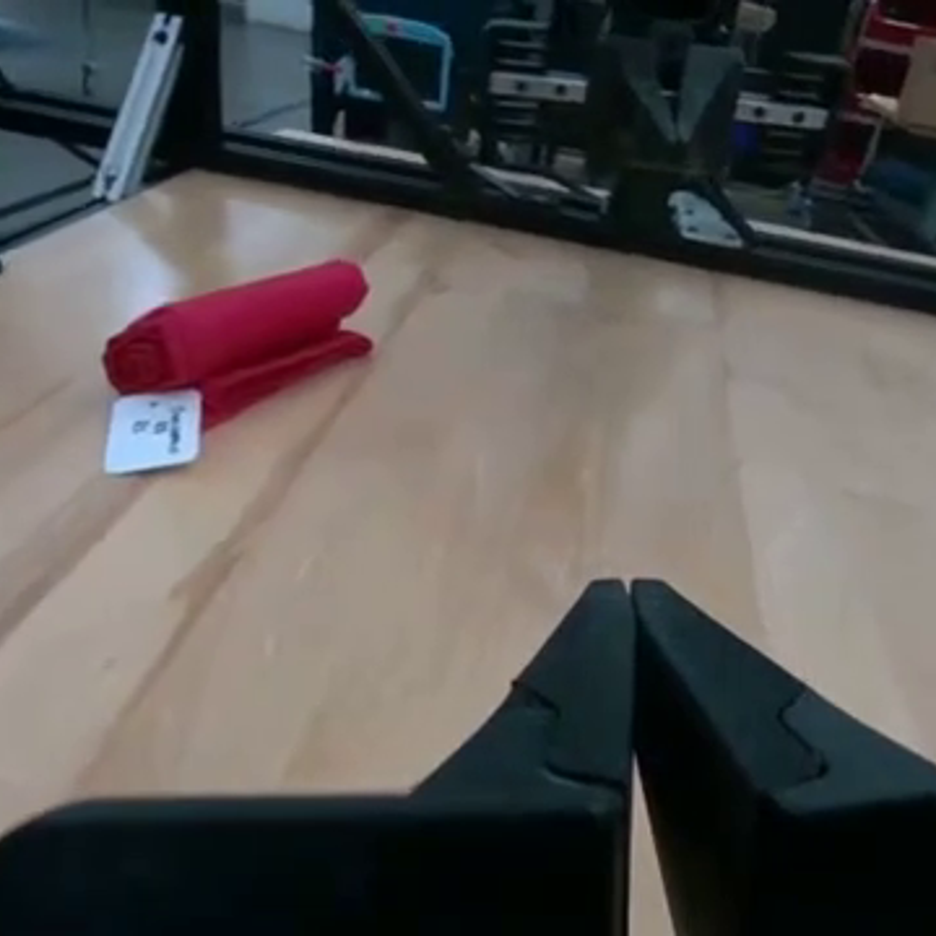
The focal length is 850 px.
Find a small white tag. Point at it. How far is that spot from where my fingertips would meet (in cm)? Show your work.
Where the fingertips would meet: pixel (629, 613), depth: about 10.9 cm
Small white tag: pixel (154, 440), depth: about 31.1 cm
Ahead = object depth - fingertip depth = 31.1 - 10.9 = 20.2 cm
Right of the fingertips: about -15.6 cm
Down from the fingertips: about -2.9 cm
Distance = sqrt(ahead^2 + right^2 + down^2) = sqrt(20.2^2 + (-15.6)^2 + (-2.9)^2) = 25.7 cm
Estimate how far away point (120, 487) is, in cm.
29.0
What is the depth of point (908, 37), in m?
3.003
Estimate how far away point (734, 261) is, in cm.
62.4
